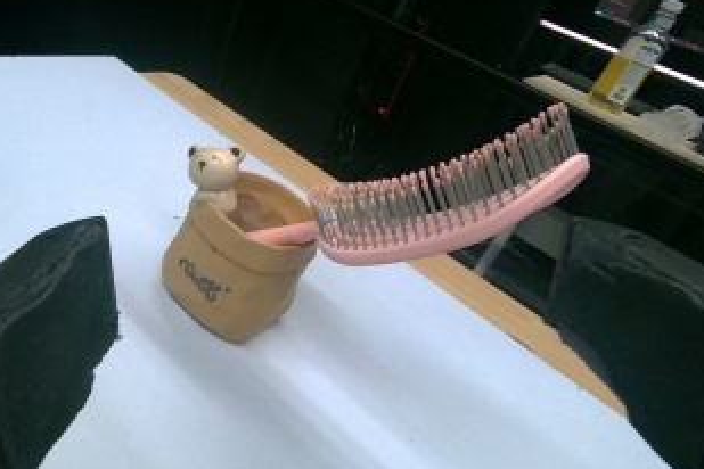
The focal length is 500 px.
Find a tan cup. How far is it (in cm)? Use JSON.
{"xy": [235, 267], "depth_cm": 26.7}
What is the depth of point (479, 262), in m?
1.671
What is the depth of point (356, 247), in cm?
20.8
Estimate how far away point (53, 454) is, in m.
0.211
